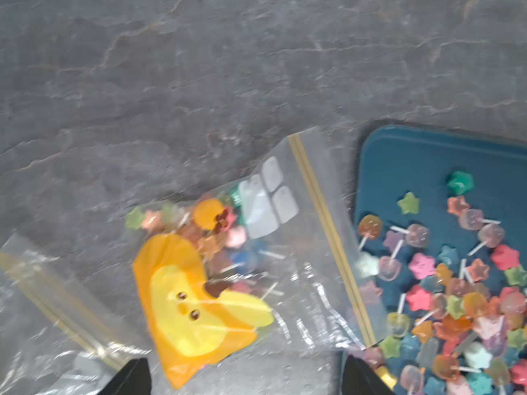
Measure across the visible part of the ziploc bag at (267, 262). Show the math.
Real size ≈ 19.6 cm
Edges: (143, 307), (354, 232)
Size in pixels = √((354 − 143)² + (307 − 232)²) = 224 px
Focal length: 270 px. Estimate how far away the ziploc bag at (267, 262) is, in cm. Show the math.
Distance from the camera = focal length × real size / size in pixels = 270 × 19.6 / 224 = 23.6 cm
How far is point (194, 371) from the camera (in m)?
0.248
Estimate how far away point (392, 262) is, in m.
0.283
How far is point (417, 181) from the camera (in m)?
0.298
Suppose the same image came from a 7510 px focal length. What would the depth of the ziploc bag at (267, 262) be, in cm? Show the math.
Distance from the camera = focal length × real size / size in pixels = 7510 × 19.6 / 224 = 657.1 cm
